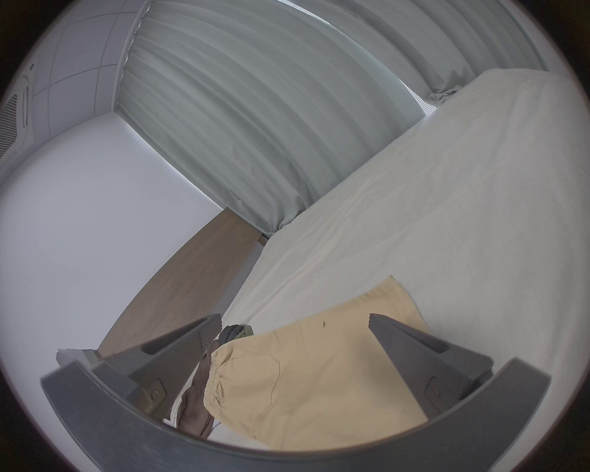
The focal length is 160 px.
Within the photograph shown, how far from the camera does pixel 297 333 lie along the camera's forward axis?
26.9 cm

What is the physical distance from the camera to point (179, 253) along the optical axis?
35.85 inches

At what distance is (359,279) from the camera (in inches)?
11.39

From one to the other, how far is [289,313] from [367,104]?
1002mm

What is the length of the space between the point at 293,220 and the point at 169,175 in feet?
3.914

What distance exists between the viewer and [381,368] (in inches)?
5.62

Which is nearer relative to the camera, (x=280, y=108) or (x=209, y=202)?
(x=280, y=108)

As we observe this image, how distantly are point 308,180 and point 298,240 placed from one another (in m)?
0.474

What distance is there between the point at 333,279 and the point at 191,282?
3.005 ft

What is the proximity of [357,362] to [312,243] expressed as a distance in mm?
456

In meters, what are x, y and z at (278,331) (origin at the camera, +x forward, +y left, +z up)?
(0.289, 0.031, -0.191)

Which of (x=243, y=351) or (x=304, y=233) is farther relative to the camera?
(x=304, y=233)

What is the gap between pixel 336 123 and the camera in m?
0.746

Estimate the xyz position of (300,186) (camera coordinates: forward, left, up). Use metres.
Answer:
(1.060, -0.044, 0.337)

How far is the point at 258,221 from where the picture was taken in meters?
1.348

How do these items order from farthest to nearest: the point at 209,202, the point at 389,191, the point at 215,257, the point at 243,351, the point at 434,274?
1. the point at 209,202
2. the point at 215,257
3. the point at 389,191
4. the point at 243,351
5. the point at 434,274

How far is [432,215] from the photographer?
23.2 centimetres

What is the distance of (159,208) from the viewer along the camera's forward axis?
98.3cm

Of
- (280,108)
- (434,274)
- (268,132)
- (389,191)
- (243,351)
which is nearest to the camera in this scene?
(434,274)

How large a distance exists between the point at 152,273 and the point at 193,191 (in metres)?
0.782

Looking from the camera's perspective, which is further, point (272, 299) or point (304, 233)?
point (304, 233)

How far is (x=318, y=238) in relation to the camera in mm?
591

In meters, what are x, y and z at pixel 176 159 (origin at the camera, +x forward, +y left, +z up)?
(1.108, 1.030, 0.667)
